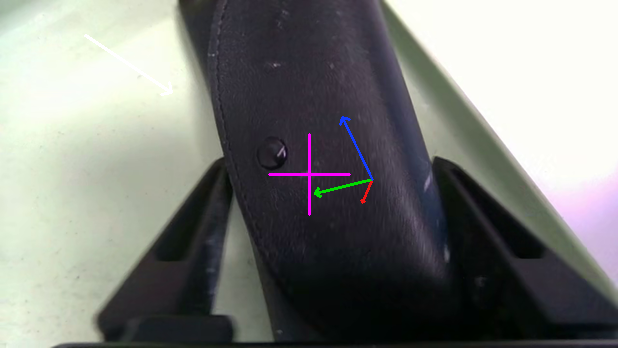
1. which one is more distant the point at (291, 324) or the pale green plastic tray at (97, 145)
The pale green plastic tray at (97, 145).
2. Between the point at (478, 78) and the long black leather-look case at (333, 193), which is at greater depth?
The point at (478, 78).
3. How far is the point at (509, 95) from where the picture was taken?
139 millimetres.
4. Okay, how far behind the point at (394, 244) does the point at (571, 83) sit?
56 millimetres.
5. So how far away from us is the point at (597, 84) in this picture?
141 millimetres.
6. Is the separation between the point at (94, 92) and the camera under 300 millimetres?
Yep.
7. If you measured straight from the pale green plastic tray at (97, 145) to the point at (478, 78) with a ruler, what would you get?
169 millimetres.
